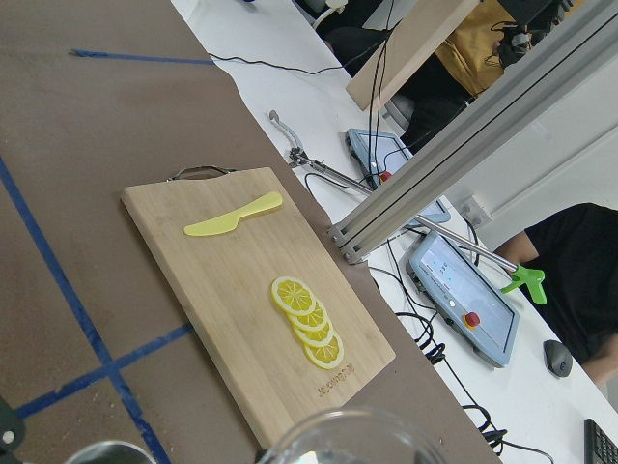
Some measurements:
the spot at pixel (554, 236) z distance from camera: 1.422 meters.
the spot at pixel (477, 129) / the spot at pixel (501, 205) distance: 2.051 meters.
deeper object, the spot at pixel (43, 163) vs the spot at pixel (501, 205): The spot at pixel (501, 205).
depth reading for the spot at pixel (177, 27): 0.773 meters.
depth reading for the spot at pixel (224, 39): 1.062 meters.
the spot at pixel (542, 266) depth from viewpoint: 1.433 meters.
